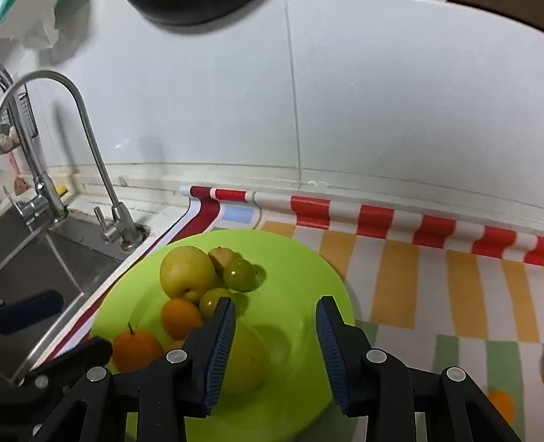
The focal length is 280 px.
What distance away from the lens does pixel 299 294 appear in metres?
0.221

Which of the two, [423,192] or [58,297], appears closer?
[58,297]

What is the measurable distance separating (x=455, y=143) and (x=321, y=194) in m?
0.152

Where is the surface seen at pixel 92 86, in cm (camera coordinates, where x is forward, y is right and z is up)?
(34.2, -29.4, 22.3)

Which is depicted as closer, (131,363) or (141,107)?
(131,363)

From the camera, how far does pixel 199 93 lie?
0.292 m

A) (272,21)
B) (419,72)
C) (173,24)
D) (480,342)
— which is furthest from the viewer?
(173,24)

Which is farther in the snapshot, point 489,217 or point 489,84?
point 489,217

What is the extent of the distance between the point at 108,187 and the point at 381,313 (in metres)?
0.336

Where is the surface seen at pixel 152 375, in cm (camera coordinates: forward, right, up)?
(6.5, -3.4, -4.4)

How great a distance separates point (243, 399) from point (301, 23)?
0.309 metres

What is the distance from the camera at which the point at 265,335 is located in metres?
0.199

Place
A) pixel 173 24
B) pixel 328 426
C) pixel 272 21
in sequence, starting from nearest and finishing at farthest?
1. pixel 328 426
2. pixel 272 21
3. pixel 173 24

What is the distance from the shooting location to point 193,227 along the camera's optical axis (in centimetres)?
34.2

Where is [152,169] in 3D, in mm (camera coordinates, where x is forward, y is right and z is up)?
(391, -183, 79)

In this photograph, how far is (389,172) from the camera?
0.263 m

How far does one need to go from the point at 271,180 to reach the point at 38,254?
1.468 ft

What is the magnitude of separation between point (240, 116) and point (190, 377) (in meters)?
0.275

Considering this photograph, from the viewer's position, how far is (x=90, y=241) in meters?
0.375

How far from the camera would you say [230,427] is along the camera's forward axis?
133 mm

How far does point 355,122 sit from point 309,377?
225mm

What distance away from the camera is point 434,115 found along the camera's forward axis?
0.690 feet

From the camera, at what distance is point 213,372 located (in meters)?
0.074
